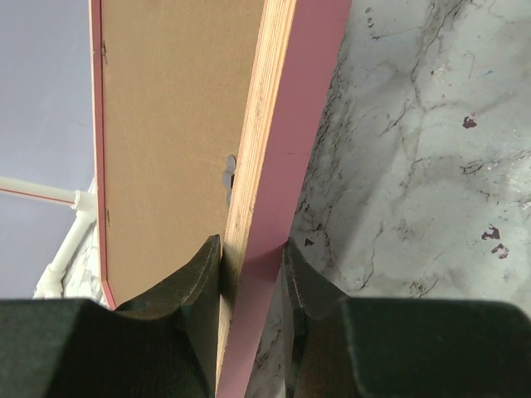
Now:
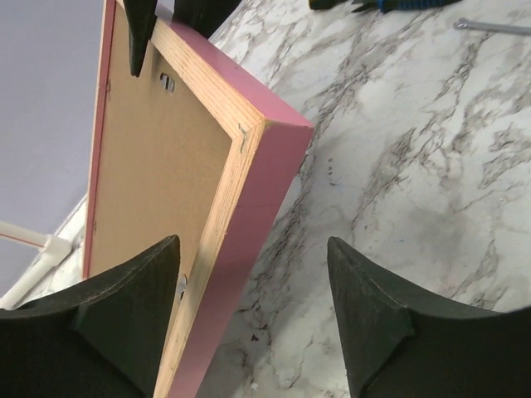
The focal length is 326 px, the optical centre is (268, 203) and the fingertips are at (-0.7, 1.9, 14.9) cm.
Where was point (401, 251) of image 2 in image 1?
[491, 86]
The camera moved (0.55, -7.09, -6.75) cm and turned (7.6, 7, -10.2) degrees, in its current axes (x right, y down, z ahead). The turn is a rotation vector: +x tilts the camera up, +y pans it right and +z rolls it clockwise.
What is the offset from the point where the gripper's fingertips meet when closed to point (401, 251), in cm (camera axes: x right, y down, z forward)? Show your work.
Same point in image 1: (491, 86)
Lens distortion: small
Corrected for the turn = (491, 86) rotated by (-7.6, -7, 10.2) degrees = (443, 173)
Parallax in y = 173 - 251 = -78 px
Pixels from centre = 173 - 203 = -30 px
Depth = (focal length * move down - pixels from centre * move ahead) / parallax = (326 * (-7.09) - (-30) * (-6.75)) / (-78) = (-2311.34 - 202.5) / (-78) = -2513.84 / (-78) = 32.2 cm
Right of the camera = (x - centre x) * depth / focal length = (401 - 268) * 32.2 / 326 = 13.1 cm
Down from the camera = (y - centre y) * depth / focal length = (251 - 203) * 32.2 / 326 = 4.7 cm
Offset = (right, down, depth) - fingertips = (13.1, 4.7, 32.2) - (-0.7, 1.9, 14.9) = (13.8, 2.8, 17.3) cm
Between the fingers? no
